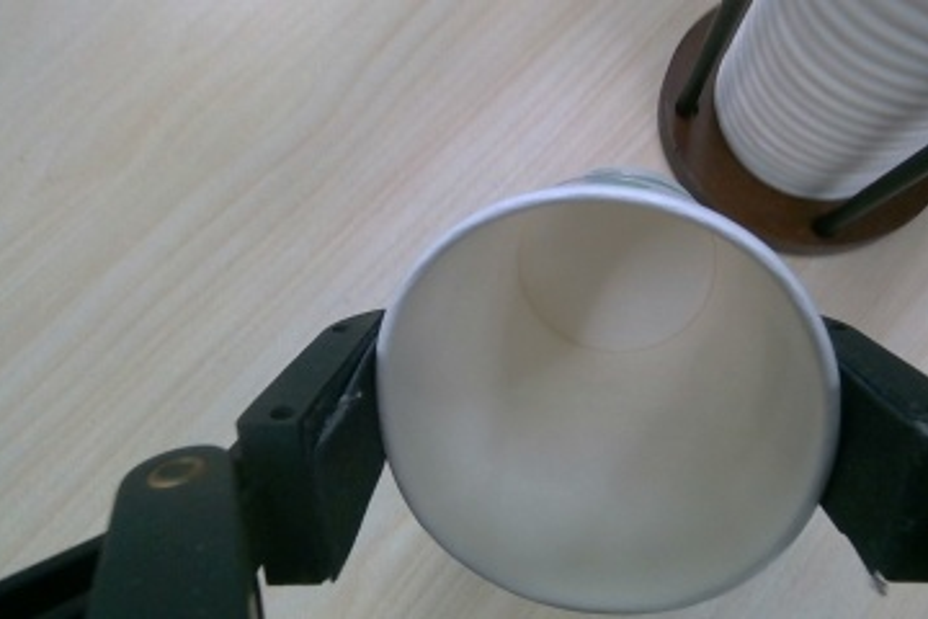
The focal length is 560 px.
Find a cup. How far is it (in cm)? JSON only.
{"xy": [609, 380], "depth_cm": 11.9}
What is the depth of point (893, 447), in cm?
6.6
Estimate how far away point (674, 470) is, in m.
0.095
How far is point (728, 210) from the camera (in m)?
0.196
